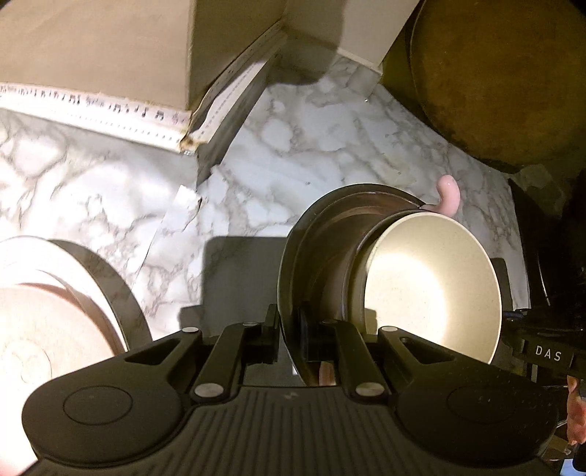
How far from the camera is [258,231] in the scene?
228 millimetres

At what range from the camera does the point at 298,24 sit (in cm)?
27.6

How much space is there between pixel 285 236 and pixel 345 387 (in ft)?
0.583

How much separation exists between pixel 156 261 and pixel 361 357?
0.173 meters

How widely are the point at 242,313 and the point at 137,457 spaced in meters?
0.166

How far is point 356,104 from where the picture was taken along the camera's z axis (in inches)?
13.40

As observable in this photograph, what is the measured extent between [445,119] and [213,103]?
1.142 ft

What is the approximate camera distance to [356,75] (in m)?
0.319

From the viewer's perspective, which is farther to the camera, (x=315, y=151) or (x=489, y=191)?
(x=489, y=191)

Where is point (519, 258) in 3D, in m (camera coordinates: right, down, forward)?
(0.382, 0.025, 0.343)

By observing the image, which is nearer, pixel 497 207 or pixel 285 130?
pixel 285 130

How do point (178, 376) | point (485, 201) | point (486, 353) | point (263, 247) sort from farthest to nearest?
1. point (485, 201)
2. point (263, 247)
3. point (486, 353)
4. point (178, 376)

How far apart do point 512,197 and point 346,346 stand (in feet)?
1.766

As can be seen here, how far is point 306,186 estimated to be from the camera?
259 millimetres

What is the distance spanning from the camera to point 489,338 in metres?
0.132

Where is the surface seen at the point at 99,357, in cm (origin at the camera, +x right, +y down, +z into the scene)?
(-12.9, 7.7, 14.1)

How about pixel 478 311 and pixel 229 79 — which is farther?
pixel 229 79

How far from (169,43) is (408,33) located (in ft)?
0.985

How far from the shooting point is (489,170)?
1.330 ft

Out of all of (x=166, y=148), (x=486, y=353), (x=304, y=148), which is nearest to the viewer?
(x=486, y=353)

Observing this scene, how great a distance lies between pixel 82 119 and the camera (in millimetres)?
160

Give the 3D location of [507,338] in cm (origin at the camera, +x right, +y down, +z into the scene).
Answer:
(15.6, 6.8, 14.5)

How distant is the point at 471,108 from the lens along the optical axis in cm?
30.9
